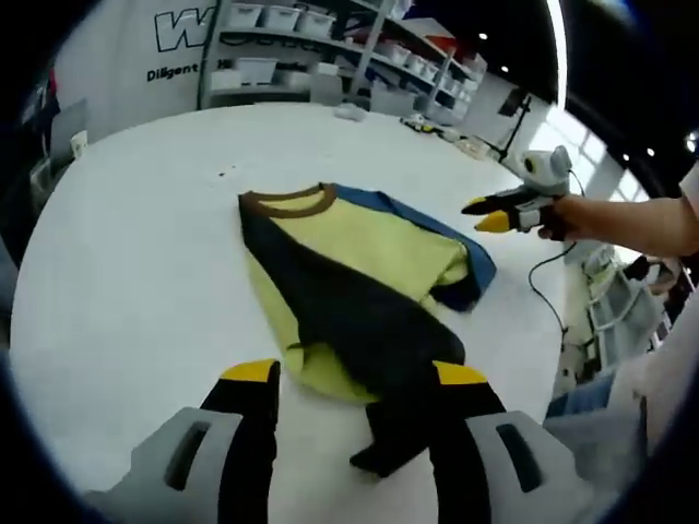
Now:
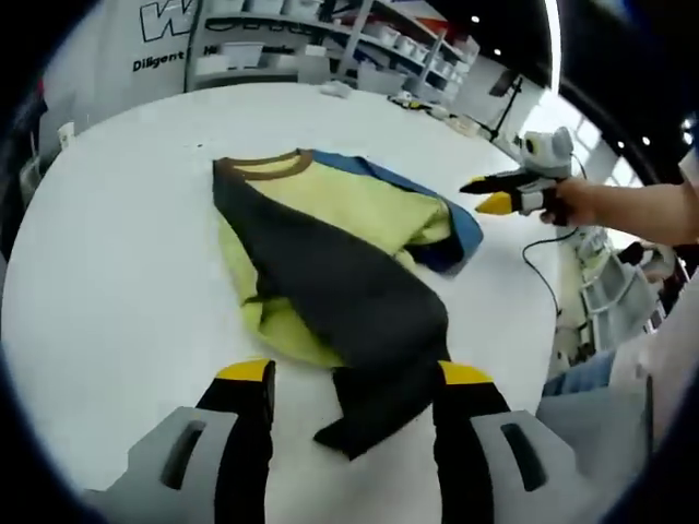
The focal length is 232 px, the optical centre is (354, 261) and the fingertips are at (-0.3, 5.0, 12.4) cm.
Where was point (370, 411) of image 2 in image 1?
[397, 436]
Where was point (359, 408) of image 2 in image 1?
[388, 435]
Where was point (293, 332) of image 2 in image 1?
[332, 375]
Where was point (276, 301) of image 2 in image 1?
[317, 348]
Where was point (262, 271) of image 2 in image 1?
[300, 317]
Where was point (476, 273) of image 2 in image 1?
[490, 307]
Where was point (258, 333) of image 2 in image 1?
[300, 377]
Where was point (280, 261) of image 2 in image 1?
[312, 305]
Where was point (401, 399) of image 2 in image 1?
[425, 426]
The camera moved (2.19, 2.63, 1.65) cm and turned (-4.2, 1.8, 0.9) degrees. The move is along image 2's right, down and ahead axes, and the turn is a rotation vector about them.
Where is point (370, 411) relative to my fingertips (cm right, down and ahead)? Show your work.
In image 1: (397, 436)
Lens distortion: too large to triangulate
Depth ≈ 13.3 cm
Right of the camera ≈ 1.1 cm
Down from the camera ≈ 10.1 cm
Offset = (right, down, depth) - fingertips = (1.1, 10.1, 13.3) - (-0.3, 5.0, 12.4) = (1.4, 5.1, 0.9) cm
Between the fingers? no
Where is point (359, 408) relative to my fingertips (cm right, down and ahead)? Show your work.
In image 1: (388, 435)
Lens distortion: too large to triangulate
Depth ≈ 13.3 cm
Right of the camera ≈ 0.4 cm
Down from the camera ≈ 9.9 cm
Offset = (right, down, depth) - fingertips = (0.4, 9.9, 13.3) - (-0.3, 5.0, 12.4) = (0.7, 4.9, 0.9) cm
Between the fingers? no
